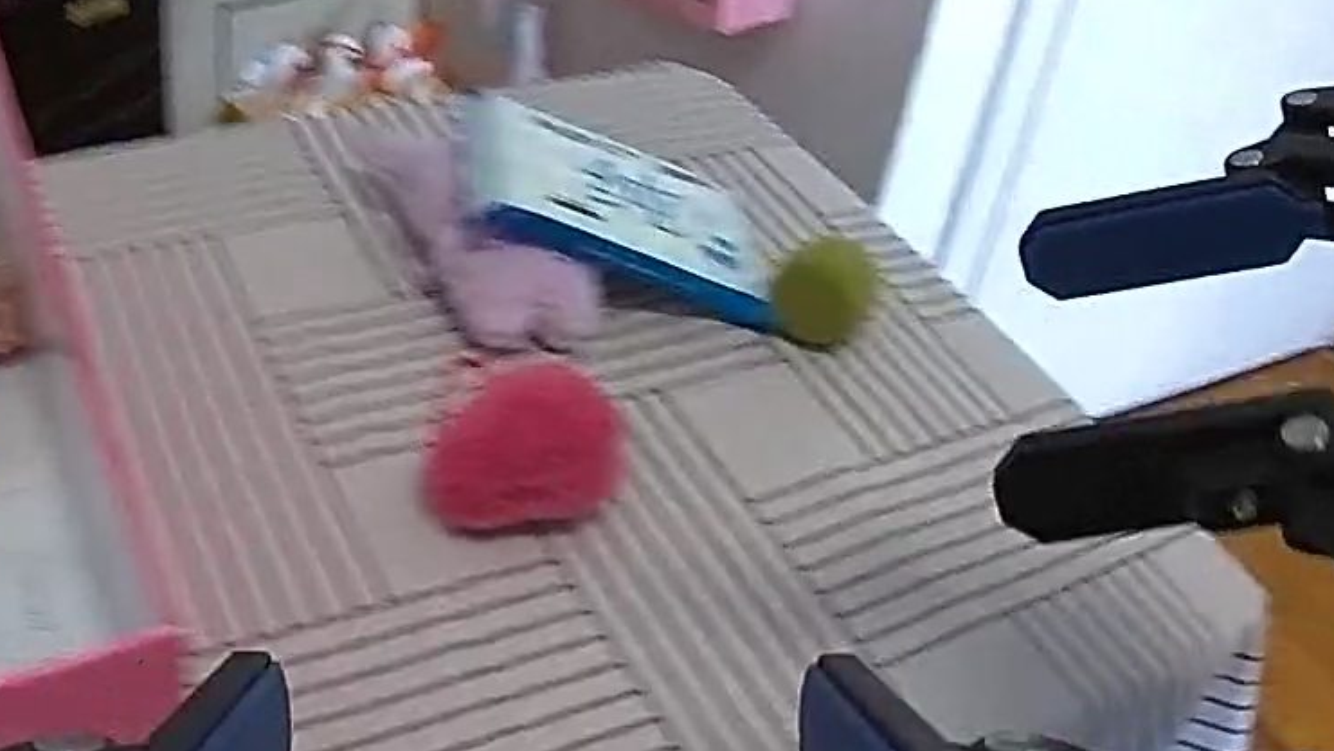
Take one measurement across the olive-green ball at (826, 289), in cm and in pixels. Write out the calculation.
Physical size: about 4.5 cm
Endpoints: (783, 333), (865, 250)
Size in pixels = sqrt((865 - 783)^2 + (333 - 250)^2) = 117 px
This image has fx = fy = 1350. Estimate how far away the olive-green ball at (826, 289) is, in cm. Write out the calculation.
Distance = focal length * physical size / size in pixels = 1350 * 4.5 / 117 = 51.9 cm
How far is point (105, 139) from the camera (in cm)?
112.1
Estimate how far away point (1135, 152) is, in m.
1.205
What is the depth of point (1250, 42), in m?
1.175
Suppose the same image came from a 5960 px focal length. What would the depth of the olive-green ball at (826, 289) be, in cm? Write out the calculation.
Distance = focal length * physical size / size in pixels = 5960 * 4.5 / 117 = 229.2 cm
